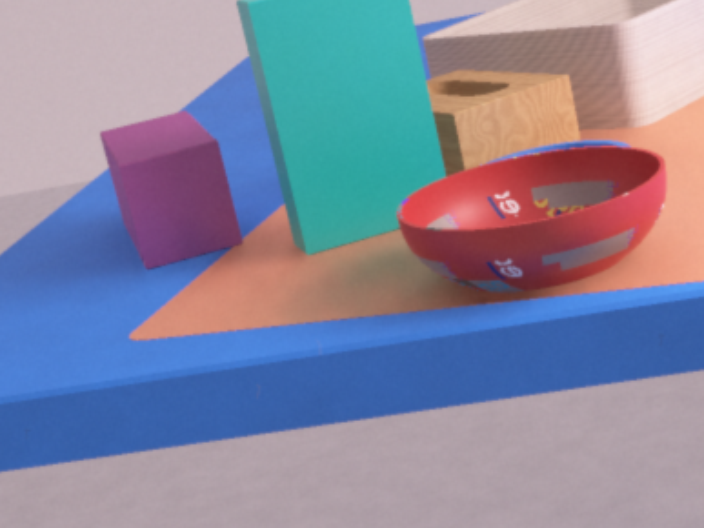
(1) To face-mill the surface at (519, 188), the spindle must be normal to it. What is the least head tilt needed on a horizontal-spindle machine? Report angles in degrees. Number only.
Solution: 21
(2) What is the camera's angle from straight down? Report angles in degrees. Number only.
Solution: 74
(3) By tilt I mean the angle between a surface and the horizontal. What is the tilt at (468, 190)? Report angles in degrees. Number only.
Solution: 80
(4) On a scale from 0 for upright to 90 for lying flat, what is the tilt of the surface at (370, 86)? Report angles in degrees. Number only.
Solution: 0
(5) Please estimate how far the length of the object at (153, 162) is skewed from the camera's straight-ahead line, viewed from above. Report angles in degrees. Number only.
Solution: 10
